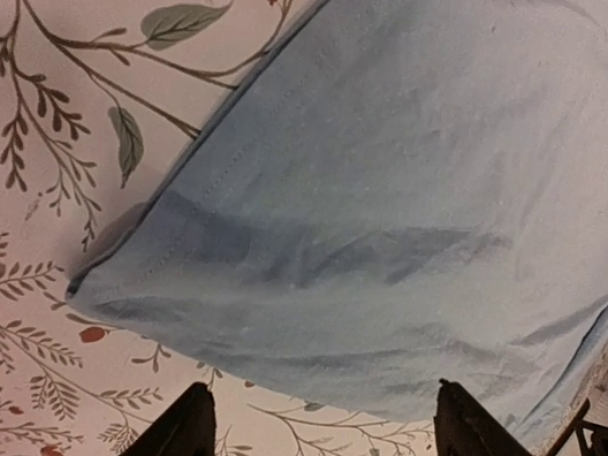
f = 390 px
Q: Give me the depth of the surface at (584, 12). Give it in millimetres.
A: The depth is 210 millimetres.
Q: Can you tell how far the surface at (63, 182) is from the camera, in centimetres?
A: 11.9 centimetres from the camera.
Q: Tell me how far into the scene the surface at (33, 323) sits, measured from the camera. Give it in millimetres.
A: Depth: 128 millimetres.
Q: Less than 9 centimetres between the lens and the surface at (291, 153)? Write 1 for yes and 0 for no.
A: 0
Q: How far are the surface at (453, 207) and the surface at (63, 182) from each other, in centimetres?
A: Around 18.5 centimetres.
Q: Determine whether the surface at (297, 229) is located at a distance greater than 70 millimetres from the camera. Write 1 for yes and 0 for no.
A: 1
